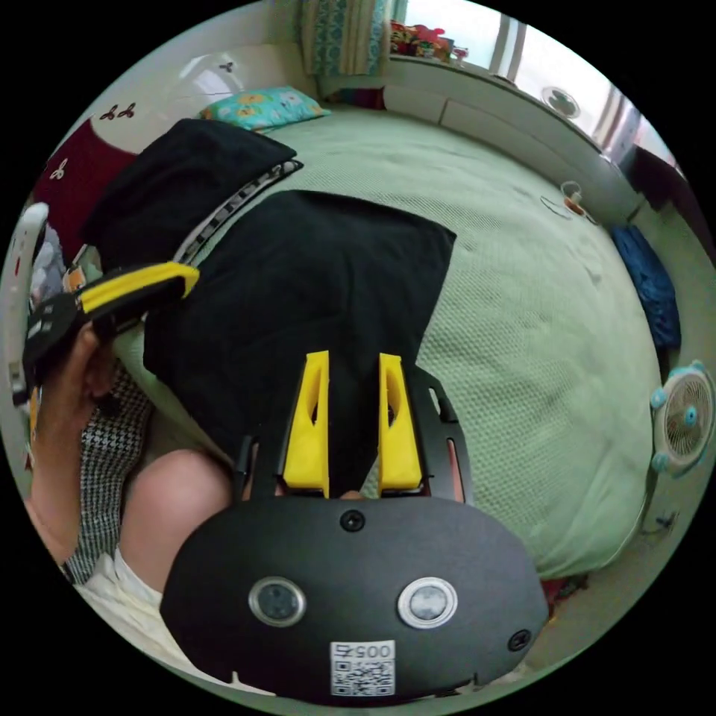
I'd like to know how much farther the surface at column 302, row 194 is than the surface at column 368, row 520 from where the camera is.
195 millimetres
Would you say the surface at column 256, row 211 sits under 140 millimetres away from the camera?
Nope
Need to know the nearer one: the surface at column 325, row 194 or the surface at column 473, row 195.
The surface at column 325, row 194
how far away is the surface at column 470, row 300 from the camera in this shot
228 millimetres
Is the surface at column 262, row 226 at less than 100 millimetres from the camera?
Nope
